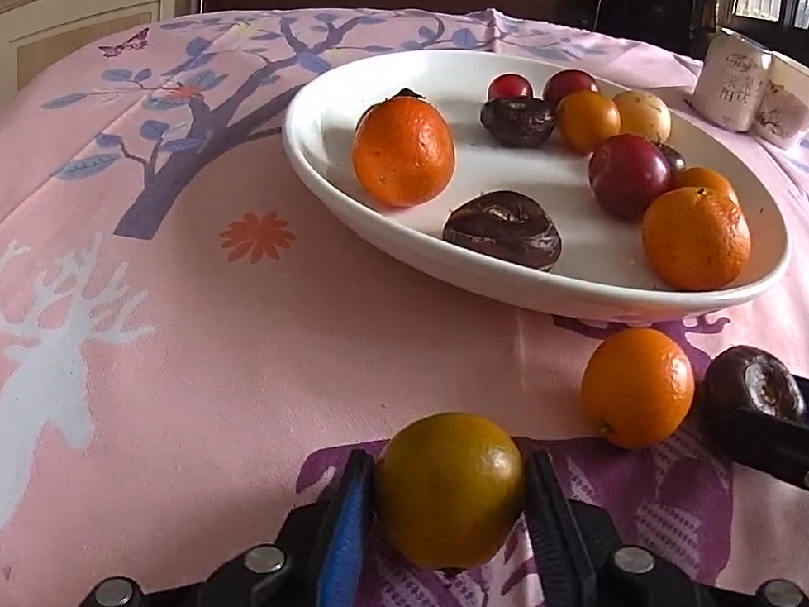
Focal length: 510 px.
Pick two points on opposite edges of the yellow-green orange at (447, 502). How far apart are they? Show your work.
Physical span ≈ 3.7 cm
Edge pixels: (444, 571), (453, 411)
Span in pixels = √((453 − 444)² + (571 − 411)²) = 160 px
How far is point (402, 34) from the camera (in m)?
0.415
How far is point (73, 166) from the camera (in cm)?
22.5
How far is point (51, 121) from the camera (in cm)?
26.0
